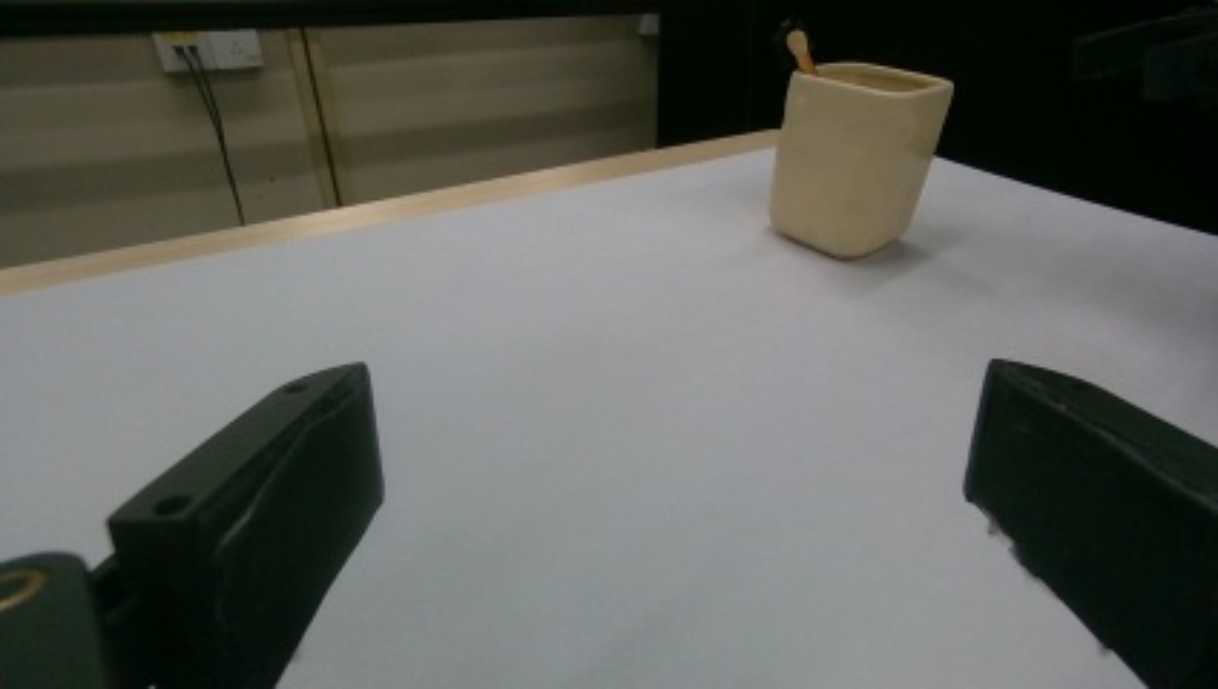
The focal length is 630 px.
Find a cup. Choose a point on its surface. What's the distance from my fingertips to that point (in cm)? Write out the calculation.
Where the fingertips would meet: pixel (662, 386), depth ≈ 11.4 cm
Cup: pixel (860, 159), depth ≈ 38.2 cm
Forward = object depth - fingertip depth = 38.2 - 11.4 = 26.8 cm
Right of the fingertips ≈ 14.4 cm
Down from the fingertips ≈ -12.2 cm
Straight-line distance = √(forward² + right² + down²) = √(26.8² + 14.4² + (-12.2)²) = 32.8 cm
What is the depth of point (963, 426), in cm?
28.5
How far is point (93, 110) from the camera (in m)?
1.126
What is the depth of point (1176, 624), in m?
0.063
